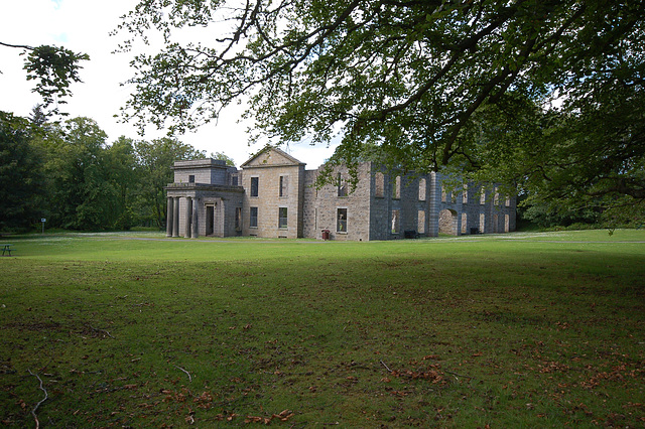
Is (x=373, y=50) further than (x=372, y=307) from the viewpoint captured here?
Yes

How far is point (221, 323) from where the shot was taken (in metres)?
6.45

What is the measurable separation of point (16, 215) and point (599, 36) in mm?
44780

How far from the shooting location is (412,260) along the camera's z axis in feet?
51.0

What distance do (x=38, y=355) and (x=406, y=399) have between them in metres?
4.17

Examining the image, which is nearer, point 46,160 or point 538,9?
point 538,9

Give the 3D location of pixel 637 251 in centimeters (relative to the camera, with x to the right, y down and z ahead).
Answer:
(1433, 167, 1909)

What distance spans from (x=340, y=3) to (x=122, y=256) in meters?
14.1

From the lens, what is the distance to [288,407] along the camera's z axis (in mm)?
3994

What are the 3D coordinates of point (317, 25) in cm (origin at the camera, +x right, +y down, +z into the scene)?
(-13, -556, 1234)

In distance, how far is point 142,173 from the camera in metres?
61.2

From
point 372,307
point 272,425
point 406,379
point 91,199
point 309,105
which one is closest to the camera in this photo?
point 272,425

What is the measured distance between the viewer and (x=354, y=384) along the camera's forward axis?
4.48 meters

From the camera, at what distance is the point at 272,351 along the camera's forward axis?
213 inches

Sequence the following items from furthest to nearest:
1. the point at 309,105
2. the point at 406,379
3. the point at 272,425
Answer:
the point at 309,105, the point at 406,379, the point at 272,425

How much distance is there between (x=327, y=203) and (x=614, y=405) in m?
35.0

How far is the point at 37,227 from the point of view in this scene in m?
49.2

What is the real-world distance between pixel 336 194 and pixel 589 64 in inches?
1109

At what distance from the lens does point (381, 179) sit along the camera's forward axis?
124 ft

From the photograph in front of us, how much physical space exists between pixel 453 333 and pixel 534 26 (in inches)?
186

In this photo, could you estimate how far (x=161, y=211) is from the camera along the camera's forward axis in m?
67.5

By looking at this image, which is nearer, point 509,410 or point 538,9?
point 509,410

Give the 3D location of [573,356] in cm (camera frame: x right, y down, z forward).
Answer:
(321, 182, 535)
